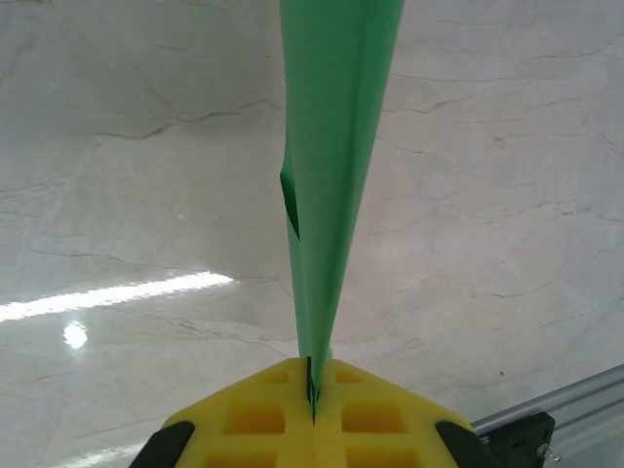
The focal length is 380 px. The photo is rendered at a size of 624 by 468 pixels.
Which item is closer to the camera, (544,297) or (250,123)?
(250,123)

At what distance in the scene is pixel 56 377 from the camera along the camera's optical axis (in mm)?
170

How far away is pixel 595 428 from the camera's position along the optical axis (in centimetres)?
40.1

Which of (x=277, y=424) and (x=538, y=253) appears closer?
(x=277, y=424)

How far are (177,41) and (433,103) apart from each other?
0.127 meters

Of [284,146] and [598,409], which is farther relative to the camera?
[598,409]

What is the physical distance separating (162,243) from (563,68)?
0.245 metres

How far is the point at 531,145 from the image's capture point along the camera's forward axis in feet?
0.771

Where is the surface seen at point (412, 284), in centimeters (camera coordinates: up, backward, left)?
(-3.0, -23.4, -6.5)

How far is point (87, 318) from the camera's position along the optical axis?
0.167m

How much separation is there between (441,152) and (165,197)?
0.145 metres

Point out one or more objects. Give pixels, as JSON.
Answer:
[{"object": "green paper", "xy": [331, 145]}]

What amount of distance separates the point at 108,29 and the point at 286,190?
93 millimetres

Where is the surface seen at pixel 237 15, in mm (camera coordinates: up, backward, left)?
(87, -150, 28)

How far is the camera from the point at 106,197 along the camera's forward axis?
154mm

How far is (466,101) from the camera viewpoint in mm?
206

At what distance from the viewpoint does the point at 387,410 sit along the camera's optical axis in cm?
7.0

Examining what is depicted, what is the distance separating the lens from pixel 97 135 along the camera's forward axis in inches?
5.72
